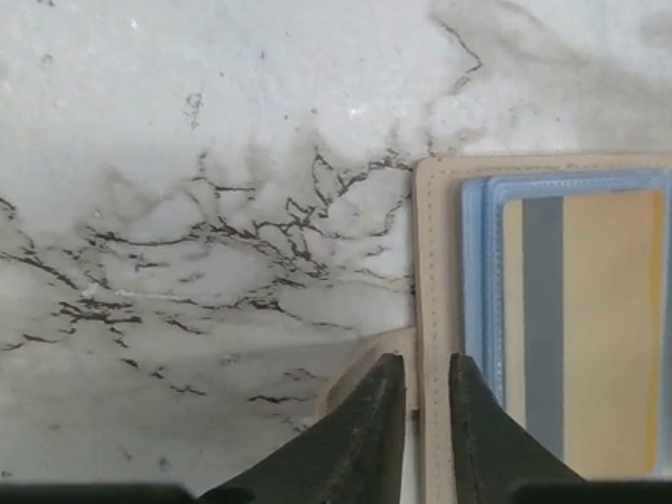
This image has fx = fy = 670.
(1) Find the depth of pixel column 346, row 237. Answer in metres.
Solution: 0.162
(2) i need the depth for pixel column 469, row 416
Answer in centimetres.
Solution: 10.1
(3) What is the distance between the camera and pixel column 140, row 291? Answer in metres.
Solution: 0.150
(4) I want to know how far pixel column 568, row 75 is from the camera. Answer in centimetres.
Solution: 17.5
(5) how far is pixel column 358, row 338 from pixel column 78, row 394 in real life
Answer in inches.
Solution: 2.4
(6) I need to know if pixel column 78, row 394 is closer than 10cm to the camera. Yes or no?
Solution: No.
